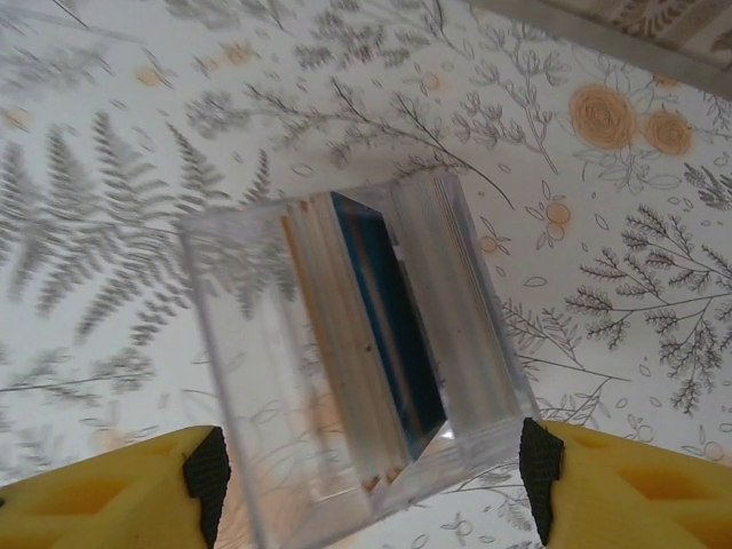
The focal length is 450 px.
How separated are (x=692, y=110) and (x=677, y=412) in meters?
0.170

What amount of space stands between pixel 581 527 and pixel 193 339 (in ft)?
0.519

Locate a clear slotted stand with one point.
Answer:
[257,343]

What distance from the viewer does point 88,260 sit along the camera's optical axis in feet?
0.607

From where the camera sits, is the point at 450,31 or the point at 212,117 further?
the point at 450,31

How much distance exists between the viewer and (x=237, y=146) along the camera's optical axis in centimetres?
20.5

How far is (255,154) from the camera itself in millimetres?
206

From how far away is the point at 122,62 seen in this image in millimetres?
205

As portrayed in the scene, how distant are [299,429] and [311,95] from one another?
0.155 metres

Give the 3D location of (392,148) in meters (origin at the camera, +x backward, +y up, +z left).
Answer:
(-0.218, 0.062, -0.011)

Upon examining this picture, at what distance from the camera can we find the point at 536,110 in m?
0.237

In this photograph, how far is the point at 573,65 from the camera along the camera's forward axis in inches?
9.71

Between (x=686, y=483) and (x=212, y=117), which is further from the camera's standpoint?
(x=212, y=117)

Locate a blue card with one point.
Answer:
[395, 302]

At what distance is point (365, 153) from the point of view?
215 mm

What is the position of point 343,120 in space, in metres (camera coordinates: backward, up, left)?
(-0.217, 0.075, 0.012)

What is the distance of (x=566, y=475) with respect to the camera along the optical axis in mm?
75

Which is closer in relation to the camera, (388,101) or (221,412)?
(221,412)

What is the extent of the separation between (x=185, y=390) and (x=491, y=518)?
140mm
